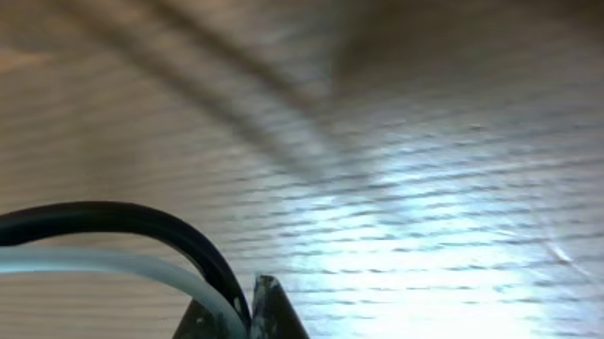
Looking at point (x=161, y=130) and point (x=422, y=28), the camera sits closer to point (x=422, y=28).
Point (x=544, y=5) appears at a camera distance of 4.5 in.
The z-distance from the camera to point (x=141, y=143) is 6.1 in.
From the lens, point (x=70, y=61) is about 6.0 in away.
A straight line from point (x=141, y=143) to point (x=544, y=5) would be 4.5 in long.
